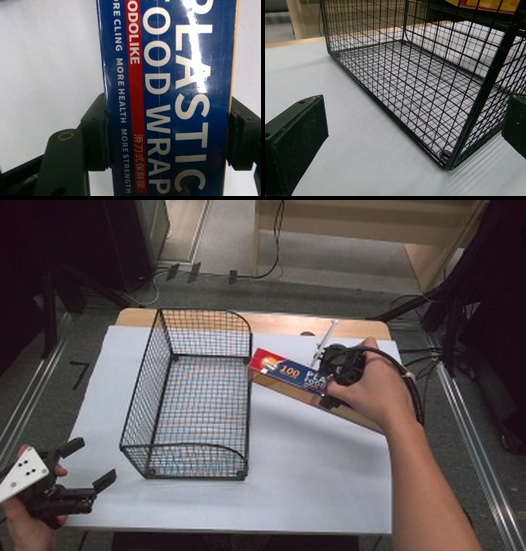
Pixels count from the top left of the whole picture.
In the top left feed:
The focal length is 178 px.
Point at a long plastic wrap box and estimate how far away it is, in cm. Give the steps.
Position in the image: (166, 82)
Edges: (107, 98), (229, 98)
Span in the image = 229 - 107 = 122 px
Physical span ≈ 5.5 cm
Distance from the camera = focal length * physical span / span in the image = 178 * 5.5 / 122 = 8.0 cm
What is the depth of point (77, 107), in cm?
21.8
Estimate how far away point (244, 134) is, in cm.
7.6
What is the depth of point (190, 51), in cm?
7.4
